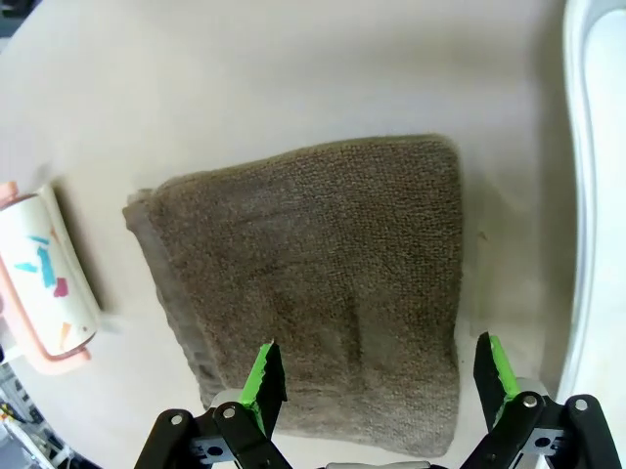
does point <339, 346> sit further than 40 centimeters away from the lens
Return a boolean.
false

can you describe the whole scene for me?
a folded brown towel lies on a pale, off-white surface, with two black gripper fingers with green tips reaching in from the bottom. on the left there's a white and pink cylindrical object with colourful marks on it, and on the right is the edge of something white with a raised rim. some clutter shows in the bottom left corner.

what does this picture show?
a robot gripper with green-tipped fingers over a folded brown cloth on a light tabletop.

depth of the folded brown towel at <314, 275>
~15.0 centimeters

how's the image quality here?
it's brightly lit but a bit soft, with the pale areas looking washed out.

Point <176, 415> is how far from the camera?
~8.8 centimeters

